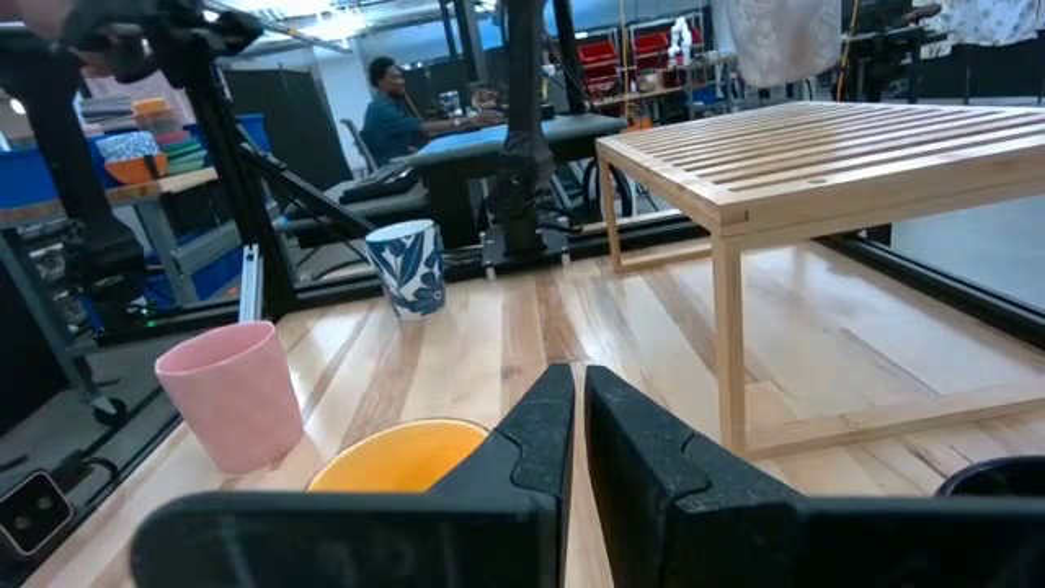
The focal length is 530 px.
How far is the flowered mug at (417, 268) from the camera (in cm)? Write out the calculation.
Actual size ≈ 7.5 cm
Endpoints: (381, 278), (440, 262)
Size in the image = √((440 - 381)² + (278 - 262)²) = 61 px
Depth = focal length · actual size / size in the image = 530 · 7.5 / 61 = 65.2 cm
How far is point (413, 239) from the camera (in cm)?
62.4
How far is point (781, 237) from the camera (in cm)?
28.1
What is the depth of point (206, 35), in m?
0.64
